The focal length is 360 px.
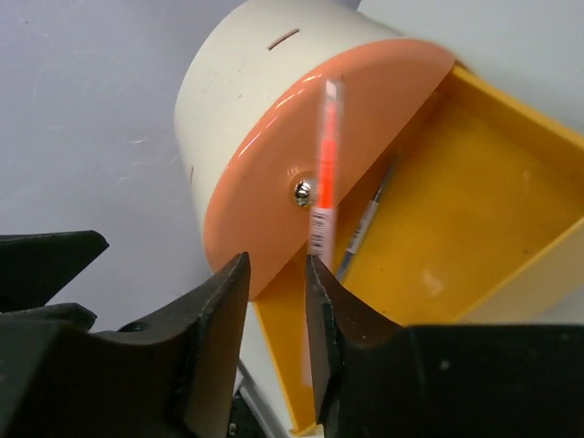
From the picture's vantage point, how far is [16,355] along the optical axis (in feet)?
0.105

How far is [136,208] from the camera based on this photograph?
1.807 feet

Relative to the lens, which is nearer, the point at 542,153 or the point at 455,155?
the point at 542,153

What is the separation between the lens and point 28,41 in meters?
0.410

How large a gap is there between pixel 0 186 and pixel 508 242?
560 mm

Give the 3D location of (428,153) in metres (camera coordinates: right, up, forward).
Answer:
(0.109, 0.057, 0.286)

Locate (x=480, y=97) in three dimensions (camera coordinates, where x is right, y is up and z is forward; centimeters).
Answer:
(10.8, 7.3, 20.4)

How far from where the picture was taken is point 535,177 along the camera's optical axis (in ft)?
0.736

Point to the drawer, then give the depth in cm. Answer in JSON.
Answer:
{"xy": [474, 210], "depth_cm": 24.7}

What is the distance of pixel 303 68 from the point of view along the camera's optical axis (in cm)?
18.9

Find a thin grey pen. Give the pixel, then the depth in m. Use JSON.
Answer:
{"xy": [365, 220], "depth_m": 0.309}

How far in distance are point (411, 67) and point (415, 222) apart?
122 millimetres

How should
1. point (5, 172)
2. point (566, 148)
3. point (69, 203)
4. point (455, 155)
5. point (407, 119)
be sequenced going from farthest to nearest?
point (69, 203)
point (5, 172)
point (455, 155)
point (407, 119)
point (566, 148)

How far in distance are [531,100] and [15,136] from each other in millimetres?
580

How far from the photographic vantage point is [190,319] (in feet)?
0.267

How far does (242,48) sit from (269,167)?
10.3 cm

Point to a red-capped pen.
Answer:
[324, 164]

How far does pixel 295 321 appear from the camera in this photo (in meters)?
0.288

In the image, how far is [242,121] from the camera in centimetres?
20.5
